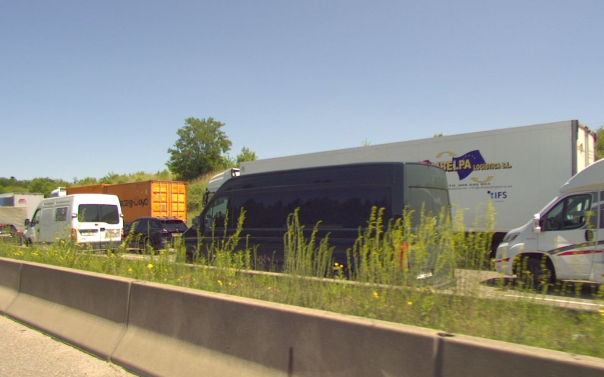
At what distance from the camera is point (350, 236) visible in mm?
7413

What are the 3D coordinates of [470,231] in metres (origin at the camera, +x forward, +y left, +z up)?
(3.47, -1.31, -0.32)

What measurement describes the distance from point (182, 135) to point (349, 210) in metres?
50.2

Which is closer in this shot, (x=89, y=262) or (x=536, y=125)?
(x=89, y=262)

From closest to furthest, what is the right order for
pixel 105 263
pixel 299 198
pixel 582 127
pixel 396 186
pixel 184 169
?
pixel 396 186
pixel 105 263
pixel 299 198
pixel 582 127
pixel 184 169

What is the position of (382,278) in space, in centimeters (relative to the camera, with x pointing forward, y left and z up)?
(708, -128, -139)

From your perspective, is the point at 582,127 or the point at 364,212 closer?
the point at 364,212

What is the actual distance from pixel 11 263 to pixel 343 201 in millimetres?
5592

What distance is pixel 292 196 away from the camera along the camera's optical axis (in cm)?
844

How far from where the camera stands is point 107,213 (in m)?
18.0

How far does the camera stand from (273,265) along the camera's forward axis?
8640 millimetres

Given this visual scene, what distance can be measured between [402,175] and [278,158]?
12.3m

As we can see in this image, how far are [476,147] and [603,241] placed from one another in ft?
17.8

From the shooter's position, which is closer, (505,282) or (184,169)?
(505,282)

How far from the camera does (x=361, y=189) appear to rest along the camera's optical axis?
7511 mm

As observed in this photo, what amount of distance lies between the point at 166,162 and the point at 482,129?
47.5 meters

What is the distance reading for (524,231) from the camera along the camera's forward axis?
974 cm

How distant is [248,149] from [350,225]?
139 feet

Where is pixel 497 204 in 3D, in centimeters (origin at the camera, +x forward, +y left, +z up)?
(357, -156, -12)

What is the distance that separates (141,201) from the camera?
88.0ft

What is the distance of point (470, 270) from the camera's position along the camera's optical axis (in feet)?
11.0

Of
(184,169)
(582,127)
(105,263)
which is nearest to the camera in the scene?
(105,263)

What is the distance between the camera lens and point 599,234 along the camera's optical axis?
8.59 metres
